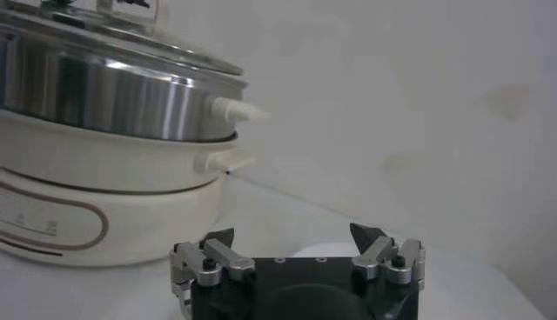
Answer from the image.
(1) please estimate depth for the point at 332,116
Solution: That's 620 mm.
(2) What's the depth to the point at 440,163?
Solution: Somewhere near 579 mm.
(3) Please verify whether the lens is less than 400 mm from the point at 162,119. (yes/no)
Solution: Yes
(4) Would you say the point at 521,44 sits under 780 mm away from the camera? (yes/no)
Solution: Yes
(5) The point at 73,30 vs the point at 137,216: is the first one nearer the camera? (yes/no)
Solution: Yes
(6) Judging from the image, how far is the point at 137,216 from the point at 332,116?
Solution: They're about 448 mm apart.
